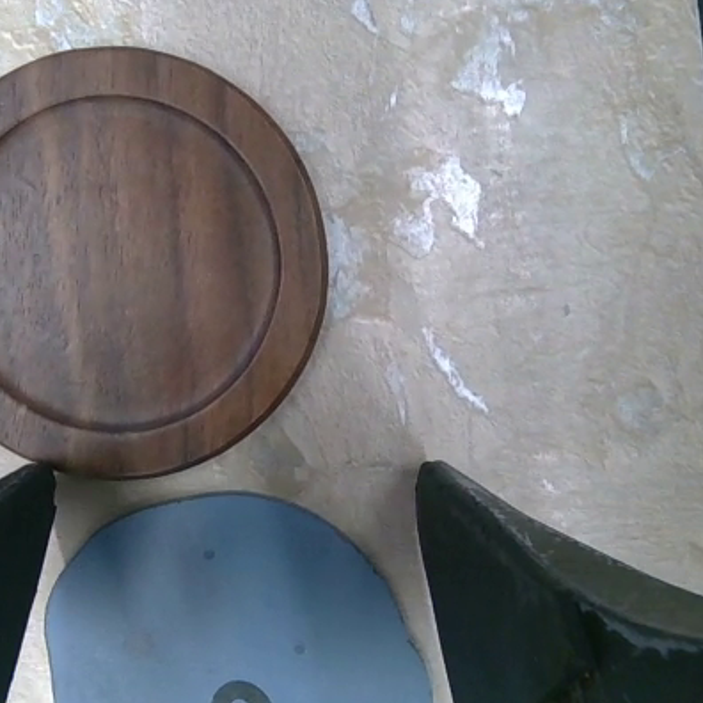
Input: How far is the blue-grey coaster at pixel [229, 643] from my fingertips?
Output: 3.9 centimeters.
